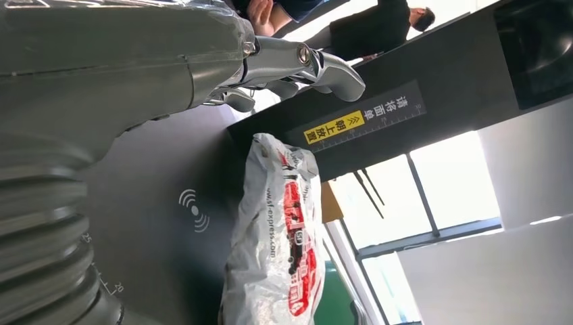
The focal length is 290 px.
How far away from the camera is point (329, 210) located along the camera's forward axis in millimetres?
665

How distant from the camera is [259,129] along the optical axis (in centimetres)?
49.2

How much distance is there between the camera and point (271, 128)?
48.5cm
